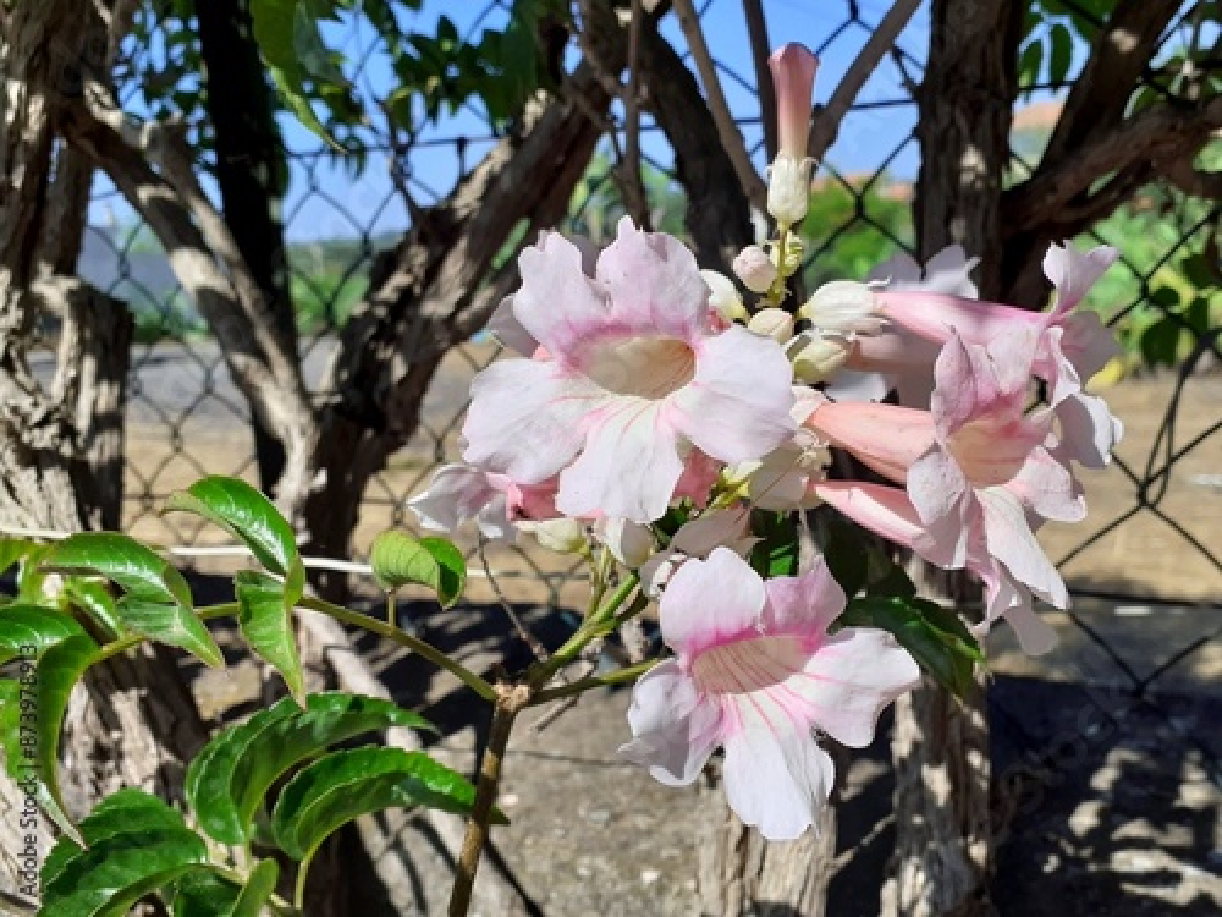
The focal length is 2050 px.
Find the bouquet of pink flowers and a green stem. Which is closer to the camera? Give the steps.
Bouquet of pink flowers: pixel (756, 441), depth ≈ 40.0 cm
Green stem: pixel (402, 641), depth ≈ 47.8 cm
Depths: 40.0 < 47.8
Closer: bouquet of pink flowers
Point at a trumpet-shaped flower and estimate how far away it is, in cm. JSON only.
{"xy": [624, 380], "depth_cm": 42.7}
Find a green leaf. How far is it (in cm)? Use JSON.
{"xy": [277, 754], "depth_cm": 51.4}
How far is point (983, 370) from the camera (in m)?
0.41
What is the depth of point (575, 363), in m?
0.42
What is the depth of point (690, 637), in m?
0.42
